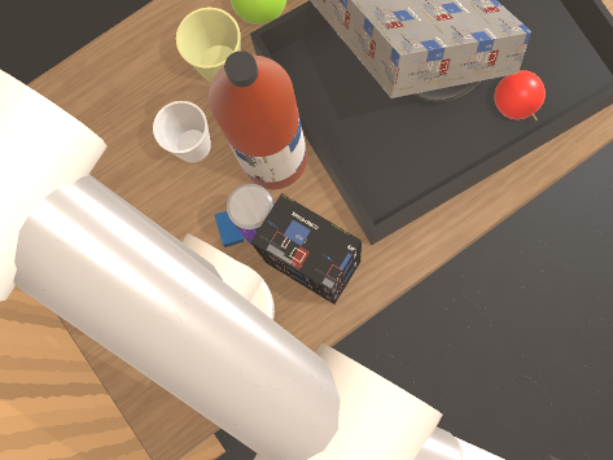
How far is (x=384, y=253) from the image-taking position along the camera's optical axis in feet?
3.358

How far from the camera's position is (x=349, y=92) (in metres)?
1.063

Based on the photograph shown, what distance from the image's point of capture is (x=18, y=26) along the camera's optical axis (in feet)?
4.214

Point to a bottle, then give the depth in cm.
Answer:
[259, 119], 80.4 cm

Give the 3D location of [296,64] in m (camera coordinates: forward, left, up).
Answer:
(1.075, 0.014, 0.223)

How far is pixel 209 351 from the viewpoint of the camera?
466mm

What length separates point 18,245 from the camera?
16.78 inches

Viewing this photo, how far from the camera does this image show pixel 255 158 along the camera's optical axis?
90.3cm

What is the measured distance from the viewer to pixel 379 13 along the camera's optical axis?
2.878 feet

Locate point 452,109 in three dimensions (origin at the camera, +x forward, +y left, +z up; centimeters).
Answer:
(105.0, -19.3, 15.9)

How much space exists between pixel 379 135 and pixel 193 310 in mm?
632

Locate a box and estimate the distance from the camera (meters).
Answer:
(416, 18), 0.876 meters

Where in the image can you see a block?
[228,230]

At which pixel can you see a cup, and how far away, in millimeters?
(183,131), 1062 millimeters

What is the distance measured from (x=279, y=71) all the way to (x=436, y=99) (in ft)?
0.901

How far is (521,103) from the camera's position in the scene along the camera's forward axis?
3.239 feet
